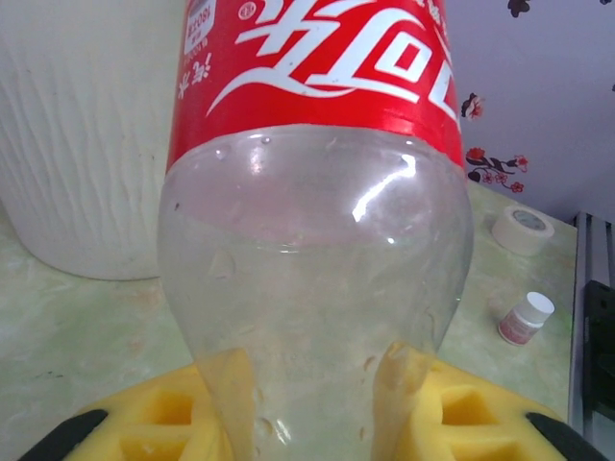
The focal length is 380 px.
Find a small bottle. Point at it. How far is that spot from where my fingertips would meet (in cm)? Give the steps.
Where the fingertips would meet: at (311, 348), depth ≈ 9.5 cm
Small bottle: at (525, 320), depth ≈ 35.2 cm
Forward = object depth - fingertip depth = 35.2 - 9.5 = 25.7 cm
Right of the fingertips ≈ 20.3 cm
Down from the fingertips ≈ 5.5 cm
Distance = √(forward² + right² + down²) = √(25.7² + 20.3² + 5.5²) = 33.2 cm
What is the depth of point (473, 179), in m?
0.709
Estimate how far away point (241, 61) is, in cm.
8.3
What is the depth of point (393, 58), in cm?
8.2
